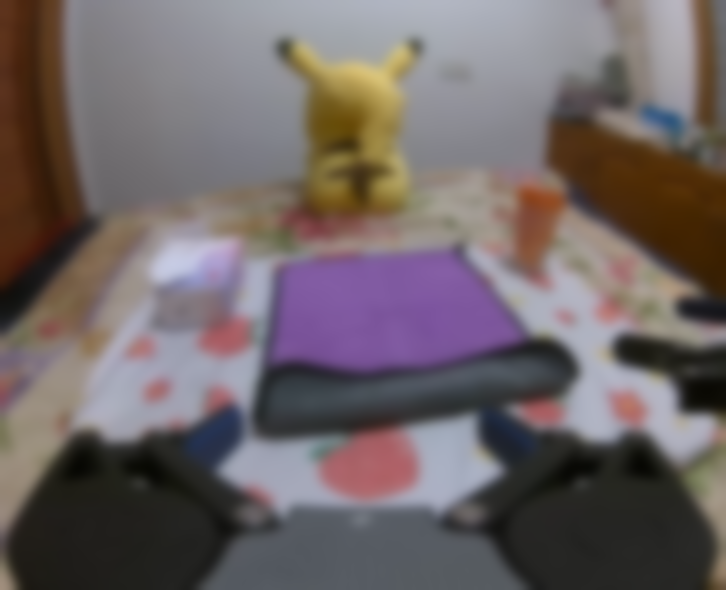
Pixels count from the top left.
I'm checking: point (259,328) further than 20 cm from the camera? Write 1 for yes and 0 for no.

1

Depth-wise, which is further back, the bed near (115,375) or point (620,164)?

Of the bed near (115,375) and point (620,164), the one with the larger depth is point (620,164).

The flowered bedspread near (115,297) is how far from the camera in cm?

The depth at the flowered bedspread near (115,297) is 49.5 cm.

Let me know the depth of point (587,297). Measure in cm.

The camera's distance to point (587,297) comes out to 47.0 cm.

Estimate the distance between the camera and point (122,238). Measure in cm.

In camera coordinates, point (122,238) has a depth of 68.7 cm.

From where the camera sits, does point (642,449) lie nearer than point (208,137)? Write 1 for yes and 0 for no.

1

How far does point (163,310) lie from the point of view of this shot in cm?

The range from the camera to point (163,310) is 39.1 cm.

